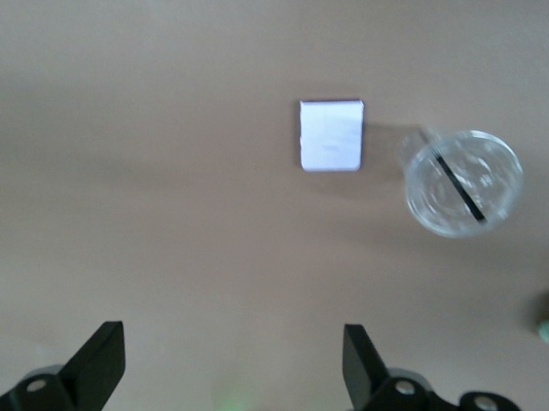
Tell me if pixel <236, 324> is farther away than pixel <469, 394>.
yes

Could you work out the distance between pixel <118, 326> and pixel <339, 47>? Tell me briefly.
Pixel <118, 326> and pixel <339, 47> are 0.399m apart.

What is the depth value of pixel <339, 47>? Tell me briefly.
The estimated depth of pixel <339, 47> from the camera is 0.440m.

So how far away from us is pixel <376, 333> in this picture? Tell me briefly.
The z-distance from the camera to pixel <376, 333> is 0.584m.

